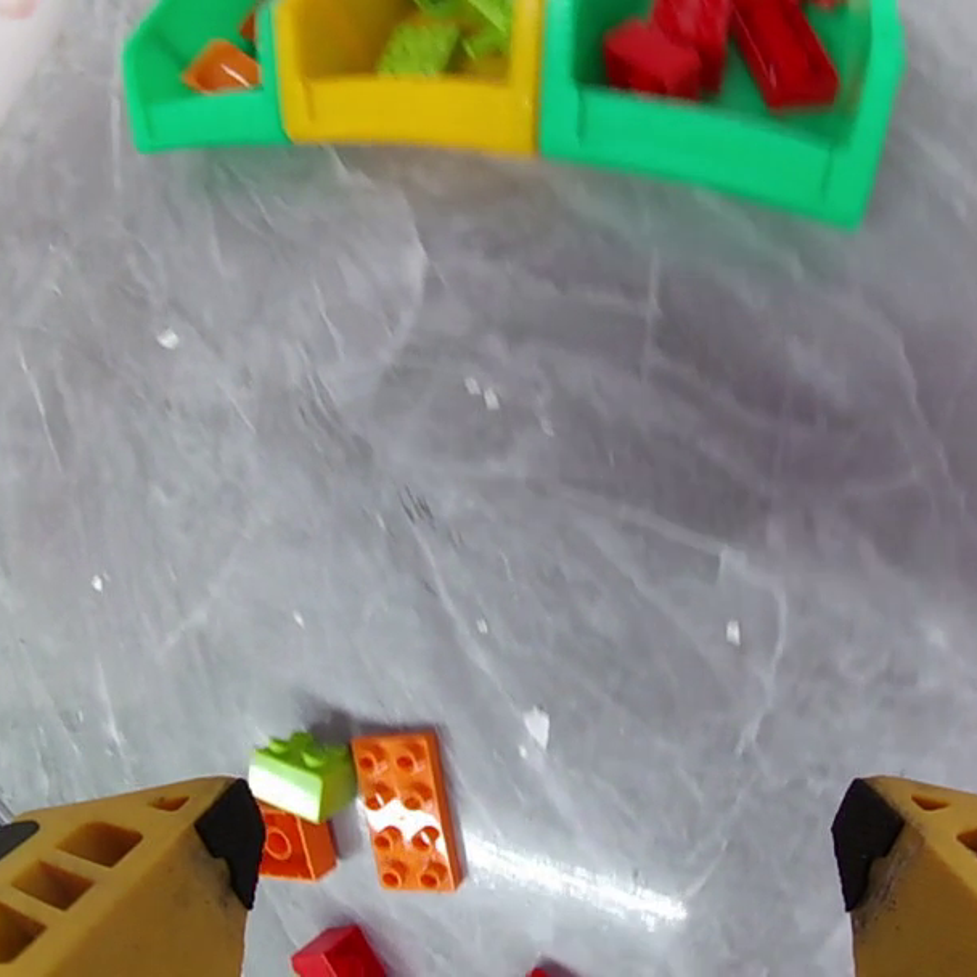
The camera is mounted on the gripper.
Input: Give the horizontal offset in the image from the fingertips to the orange lego at <397, 768>. I need it in cm. Just the number. Count right as positive.
Output: -5.5
Input: how to center the jaws on the red lego at <339, 952>? left or right, up or down, how much
I need it in cm. Just the number. Use signs: + is right and down.
Output: (-8.3, +17.4)
Input: Figure out whether the long light green lego at <299, 775> lies left or right of the hand.
Output: left
Input: Is the red lego at <339, 952> beyond where the jaws end up after a 8 cm advance along their pointing direction? Answer yes or no.
Output: No
Input: What is the distance between the camera and the long light green lego at <299, 775> (cm)? Just the number.
Output: 21.2
Input: Would the hand remain short of the orange lego at <397, 768> following a 6 cm forward move along its axis? Answer yes or no.
Output: Yes
